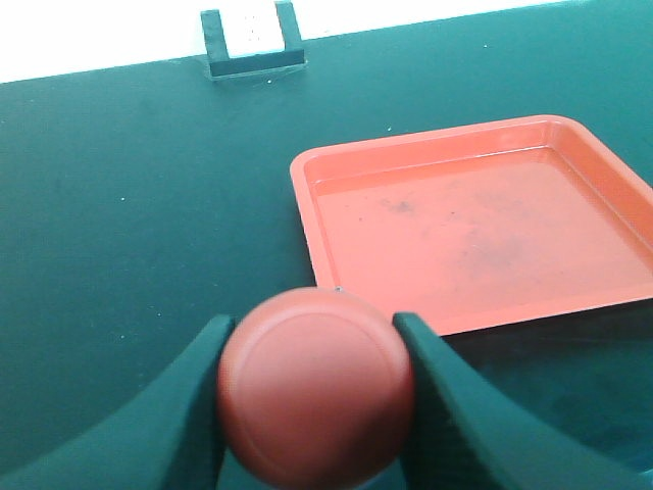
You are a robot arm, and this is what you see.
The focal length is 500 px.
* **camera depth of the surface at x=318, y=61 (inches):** 31.2
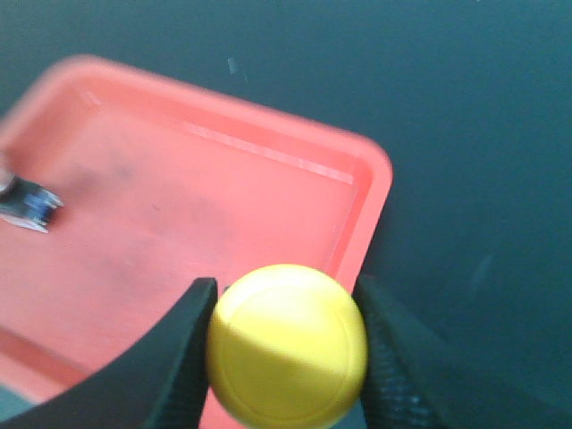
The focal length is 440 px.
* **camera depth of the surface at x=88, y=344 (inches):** 12.8
